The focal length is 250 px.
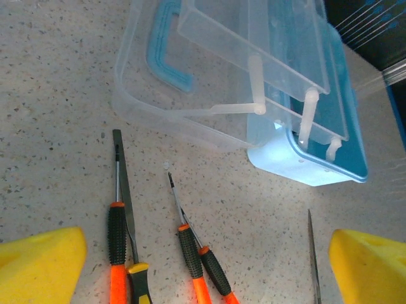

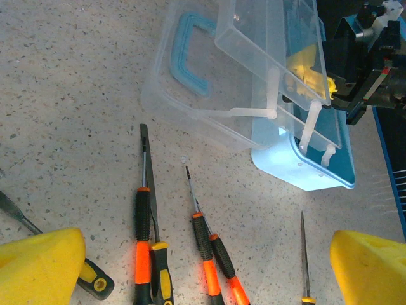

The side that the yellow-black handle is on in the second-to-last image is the left.
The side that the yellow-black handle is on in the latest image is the left.
